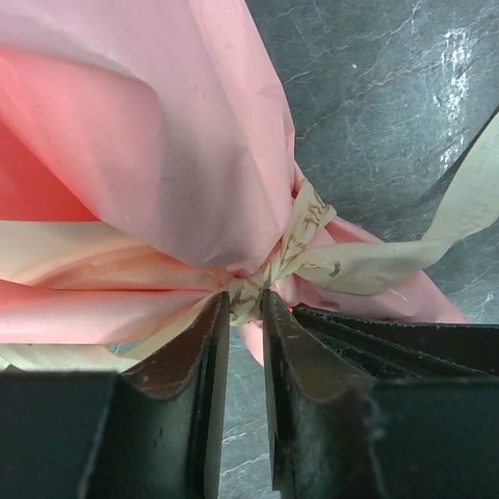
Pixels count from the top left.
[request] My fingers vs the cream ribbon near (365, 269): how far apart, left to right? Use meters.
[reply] About 0.044 m right.
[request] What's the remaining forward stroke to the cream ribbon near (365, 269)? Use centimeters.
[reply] Something like 0.8 cm.
